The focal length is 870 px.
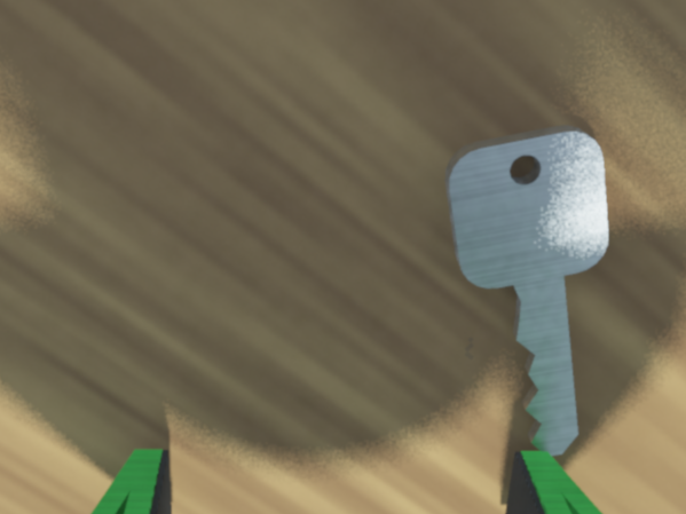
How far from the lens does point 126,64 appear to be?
0.11 m

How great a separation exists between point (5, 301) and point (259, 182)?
0.04m

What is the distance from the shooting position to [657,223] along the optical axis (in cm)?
11.9

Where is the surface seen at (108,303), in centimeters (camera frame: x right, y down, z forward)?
(-3.2, 0.6, 11.9)

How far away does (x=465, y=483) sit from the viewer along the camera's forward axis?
0.13 metres

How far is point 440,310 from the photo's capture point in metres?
0.12

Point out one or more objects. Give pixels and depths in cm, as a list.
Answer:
- key (533, 250): 11.6 cm

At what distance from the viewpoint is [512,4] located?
0.11 meters

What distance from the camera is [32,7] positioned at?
0.10 m

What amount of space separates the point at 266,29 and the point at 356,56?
1.2cm

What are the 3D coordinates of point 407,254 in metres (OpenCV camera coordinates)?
(0.009, 0.000, 0.119)

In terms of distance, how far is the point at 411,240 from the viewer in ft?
0.39

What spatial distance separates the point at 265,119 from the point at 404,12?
0.071 feet

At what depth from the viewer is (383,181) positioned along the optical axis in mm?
115
